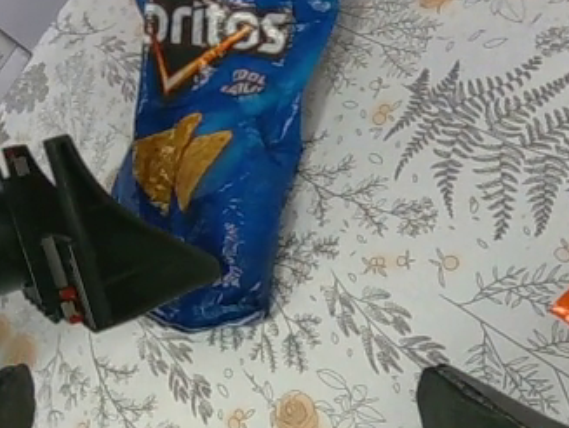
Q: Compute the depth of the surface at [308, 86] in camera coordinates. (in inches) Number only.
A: 18.5
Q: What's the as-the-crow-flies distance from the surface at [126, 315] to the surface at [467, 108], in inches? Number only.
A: 8.8
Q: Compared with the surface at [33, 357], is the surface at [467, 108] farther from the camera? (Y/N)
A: N.
